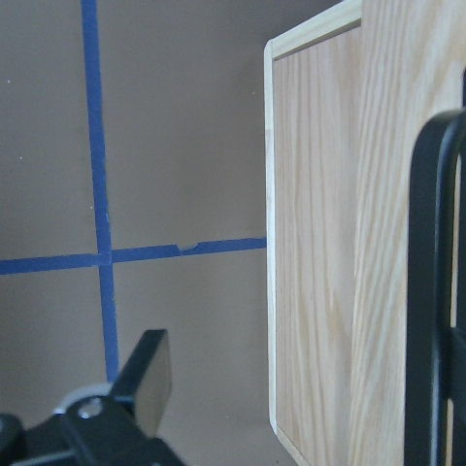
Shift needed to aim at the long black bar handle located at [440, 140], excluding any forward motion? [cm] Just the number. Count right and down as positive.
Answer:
[3.8, -6.9]
